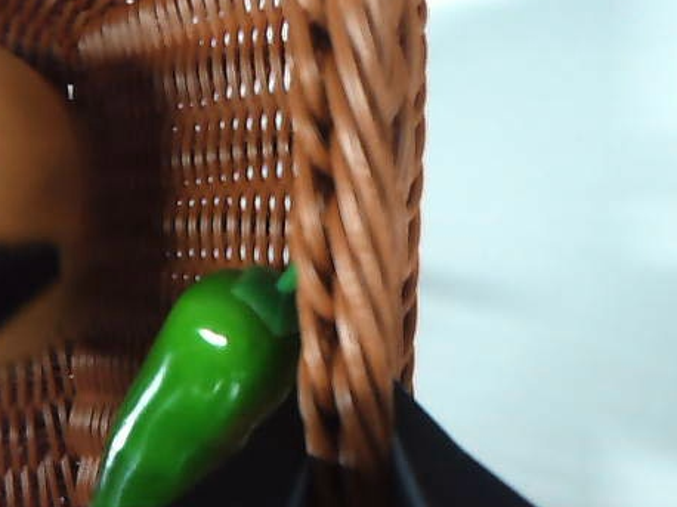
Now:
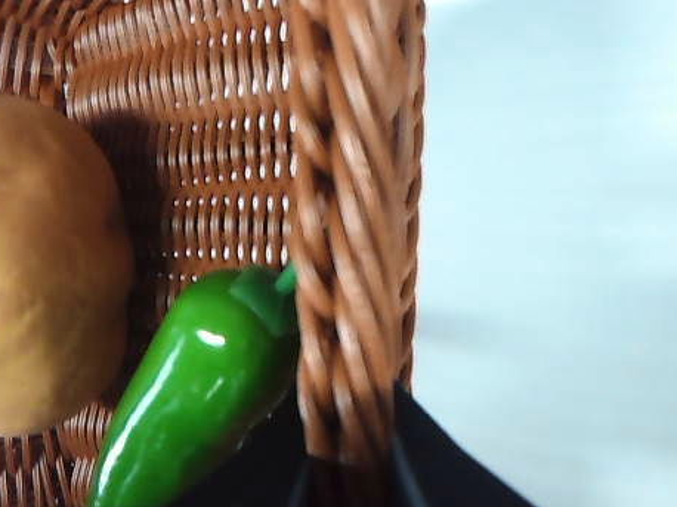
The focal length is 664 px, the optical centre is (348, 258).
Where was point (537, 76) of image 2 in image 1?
[671, 7]
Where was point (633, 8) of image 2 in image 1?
out of view
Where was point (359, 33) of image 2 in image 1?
moved
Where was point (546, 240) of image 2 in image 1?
[673, 190]
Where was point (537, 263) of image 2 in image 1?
[661, 215]
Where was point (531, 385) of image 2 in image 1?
[646, 346]
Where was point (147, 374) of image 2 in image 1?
moved
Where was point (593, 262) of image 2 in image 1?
out of view
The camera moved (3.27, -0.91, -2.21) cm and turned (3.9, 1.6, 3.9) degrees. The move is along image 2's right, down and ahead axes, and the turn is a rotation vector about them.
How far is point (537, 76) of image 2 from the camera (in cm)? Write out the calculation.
Match in image 1: (671, 7)
Lens distortion: small
With the camera's turn undone = (671, 7) rotated by (-3.9, -1.6, -3.9) degrees = (626, 40)
Shift in x = 626 − 537 = 89 px
Pixels from centre = 626 − 348 = 278 px
Depth = (focal length × move right − pixels from centre × move ahead) ÷ shift = (664 × 3.27 − 278 × (-2.21)) ÷ 89 = (2171.28 − (-614.38)) ÷ 89 = 2785.66 ÷ 89 = 31.3 cm
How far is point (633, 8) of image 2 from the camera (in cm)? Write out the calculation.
Match in image 1: out of view, so can't triangulate
Estimated depth ≈ 30.1 cm
